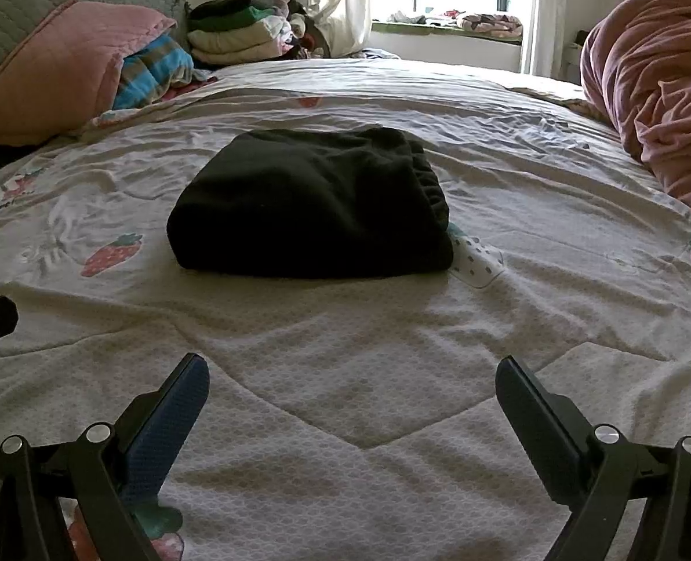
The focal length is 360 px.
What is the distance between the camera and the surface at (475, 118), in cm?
Around 57.1cm
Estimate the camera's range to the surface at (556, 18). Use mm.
Around 1848mm
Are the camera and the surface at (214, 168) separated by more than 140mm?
Yes
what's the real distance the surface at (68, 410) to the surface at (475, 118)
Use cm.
Around 68.7cm
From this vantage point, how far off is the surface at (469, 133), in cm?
Around 49.9cm
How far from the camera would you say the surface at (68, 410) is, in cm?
Around 14.0cm
